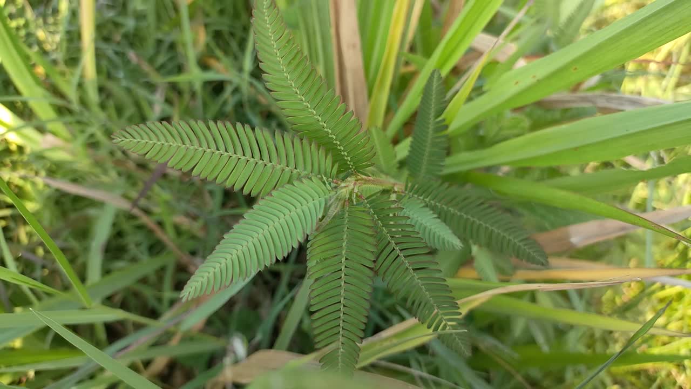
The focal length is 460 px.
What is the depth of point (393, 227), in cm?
11.2
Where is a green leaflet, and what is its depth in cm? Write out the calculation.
Position in the image: (229, 154)
Edges: (113, 137), (334, 168)
Apparent size = sqrt((334 - 113)^2 + (168 - 137)^2) = 223 px
Real size ≈ 5.2 cm
Distance from the camera = focal length * real size / apparent size = 460 * 5.2 / 223 = 10.7 cm
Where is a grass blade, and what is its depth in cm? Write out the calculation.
Position in the image: (98, 355)
Edges: (32, 310), (159, 388)
Apparent size = sqrt((159 - 32)^2 + (388 - 310)^2) = 149 px
Real size ≈ 3.8 cm
Distance from the camera = focal length * real size / apparent size = 460 * 3.8 / 149 = 11.7 cm
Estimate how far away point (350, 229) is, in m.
0.11
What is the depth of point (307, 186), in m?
0.11
